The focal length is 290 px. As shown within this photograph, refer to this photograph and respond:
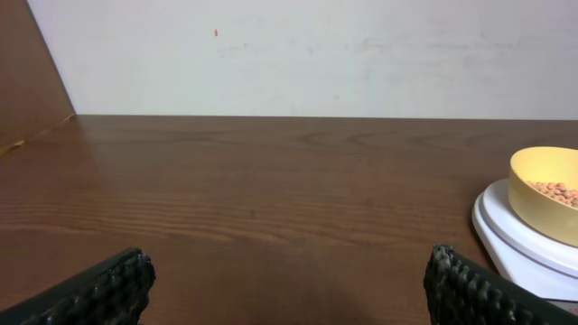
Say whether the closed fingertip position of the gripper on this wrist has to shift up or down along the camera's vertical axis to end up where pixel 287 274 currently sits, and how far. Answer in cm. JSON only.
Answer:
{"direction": "down", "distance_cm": 7.2}

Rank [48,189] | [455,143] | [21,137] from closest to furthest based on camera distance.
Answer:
[48,189] < [455,143] < [21,137]

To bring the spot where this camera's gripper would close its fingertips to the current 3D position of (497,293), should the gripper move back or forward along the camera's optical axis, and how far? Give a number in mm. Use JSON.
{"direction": "back", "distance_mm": 28}

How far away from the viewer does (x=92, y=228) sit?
33.3cm

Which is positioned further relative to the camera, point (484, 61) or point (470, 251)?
point (484, 61)

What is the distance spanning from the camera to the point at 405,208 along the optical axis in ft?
1.17

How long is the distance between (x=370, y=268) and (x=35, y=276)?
0.32 meters

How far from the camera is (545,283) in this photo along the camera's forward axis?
0.24 meters

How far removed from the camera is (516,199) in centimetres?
28.1

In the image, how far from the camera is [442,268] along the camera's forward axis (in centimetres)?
8.9

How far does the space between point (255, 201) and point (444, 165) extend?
0.939ft

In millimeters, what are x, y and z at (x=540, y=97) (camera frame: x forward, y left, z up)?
(559, -479, 127)

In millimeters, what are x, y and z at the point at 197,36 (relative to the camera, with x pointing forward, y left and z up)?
(535, 173, 232)

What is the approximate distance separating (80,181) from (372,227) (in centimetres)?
40.5

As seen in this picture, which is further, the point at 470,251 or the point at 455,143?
the point at 455,143

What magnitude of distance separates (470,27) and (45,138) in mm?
788

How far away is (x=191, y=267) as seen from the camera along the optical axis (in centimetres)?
28.5

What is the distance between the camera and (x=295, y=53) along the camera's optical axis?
1.778 ft

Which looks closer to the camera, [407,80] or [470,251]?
[470,251]

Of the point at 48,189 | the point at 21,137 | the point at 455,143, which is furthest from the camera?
the point at 21,137

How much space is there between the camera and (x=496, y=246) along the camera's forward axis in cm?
27.5

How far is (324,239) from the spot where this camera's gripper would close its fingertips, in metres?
0.23

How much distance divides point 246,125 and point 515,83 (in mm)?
517

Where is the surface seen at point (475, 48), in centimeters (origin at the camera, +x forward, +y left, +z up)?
(52.1, -33.0, 20.6)

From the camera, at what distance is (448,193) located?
1.243 ft

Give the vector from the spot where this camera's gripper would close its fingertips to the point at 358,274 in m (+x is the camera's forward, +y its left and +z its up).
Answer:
(0.180, -0.064, -0.072)

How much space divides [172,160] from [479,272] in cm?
45.3
